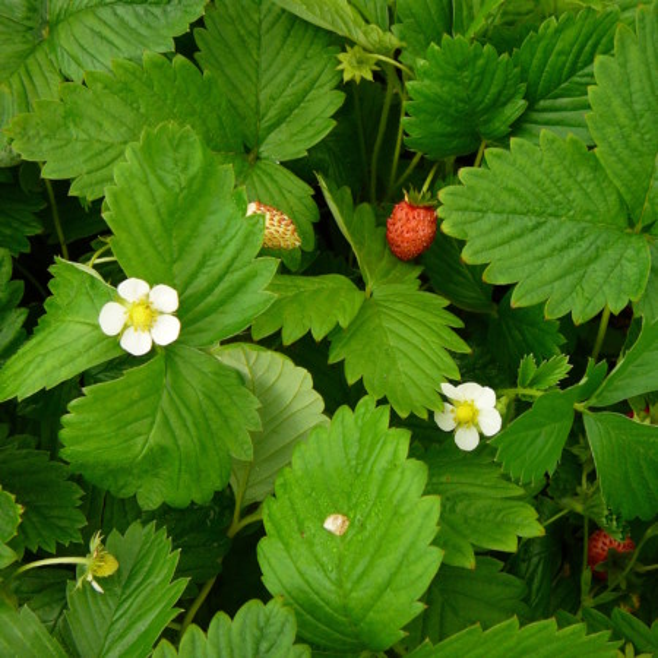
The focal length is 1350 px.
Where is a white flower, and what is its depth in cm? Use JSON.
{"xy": [141, 316], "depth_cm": 26.8}
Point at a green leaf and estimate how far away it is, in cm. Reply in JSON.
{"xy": [367, 541], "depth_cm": 26.3}
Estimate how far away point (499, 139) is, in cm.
32.0
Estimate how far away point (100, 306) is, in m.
0.275
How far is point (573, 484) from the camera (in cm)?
32.1
